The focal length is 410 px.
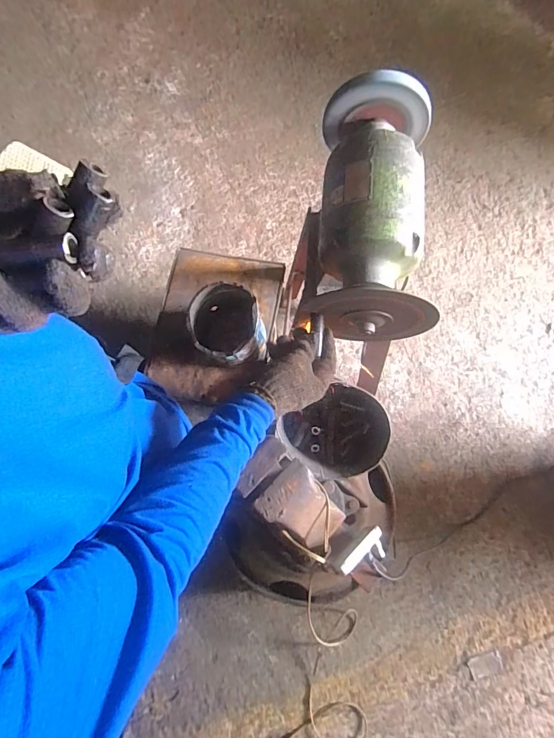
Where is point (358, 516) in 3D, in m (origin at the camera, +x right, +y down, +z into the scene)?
(0.221, 0.400, 1.125)

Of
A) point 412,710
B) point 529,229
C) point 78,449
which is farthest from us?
point 529,229

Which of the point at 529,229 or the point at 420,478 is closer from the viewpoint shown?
the point at 420,478

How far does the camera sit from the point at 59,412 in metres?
0.362

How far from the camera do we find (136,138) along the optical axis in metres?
1.767

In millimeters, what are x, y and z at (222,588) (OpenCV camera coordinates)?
(-175, 709, 1332)

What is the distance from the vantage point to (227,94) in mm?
1866

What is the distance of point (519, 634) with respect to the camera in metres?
1.317

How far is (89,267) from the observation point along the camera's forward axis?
30.9cm

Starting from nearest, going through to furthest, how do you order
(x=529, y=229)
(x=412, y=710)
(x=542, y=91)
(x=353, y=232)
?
(x=353, y=232)
(x=412, y=710)
(x=529, y=229)
(x=542, y=91)

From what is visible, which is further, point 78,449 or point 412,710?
point 412,710

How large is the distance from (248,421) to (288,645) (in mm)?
1125

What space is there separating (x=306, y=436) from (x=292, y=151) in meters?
1.273

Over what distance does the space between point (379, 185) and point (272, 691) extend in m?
1.453

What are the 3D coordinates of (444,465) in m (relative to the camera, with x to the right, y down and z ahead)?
(0.576, 0.332, 1.425)

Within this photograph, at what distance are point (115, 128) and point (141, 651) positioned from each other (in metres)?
2.025

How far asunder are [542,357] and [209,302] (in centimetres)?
124.5

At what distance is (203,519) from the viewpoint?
43.4 cm

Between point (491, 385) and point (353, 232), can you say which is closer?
point (353, 232)

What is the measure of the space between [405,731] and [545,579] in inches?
25.47

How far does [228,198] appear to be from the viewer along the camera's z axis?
1.710 metres

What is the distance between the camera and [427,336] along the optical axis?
1543mm

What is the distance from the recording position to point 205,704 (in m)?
1.278
